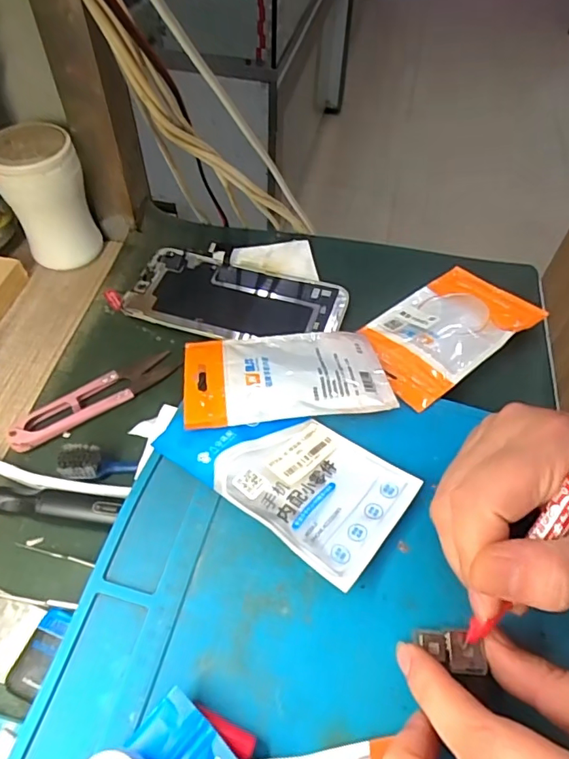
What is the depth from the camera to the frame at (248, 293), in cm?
35.1
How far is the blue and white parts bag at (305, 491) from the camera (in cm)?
26.0
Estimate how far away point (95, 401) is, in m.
0.291
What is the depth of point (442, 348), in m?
0.326
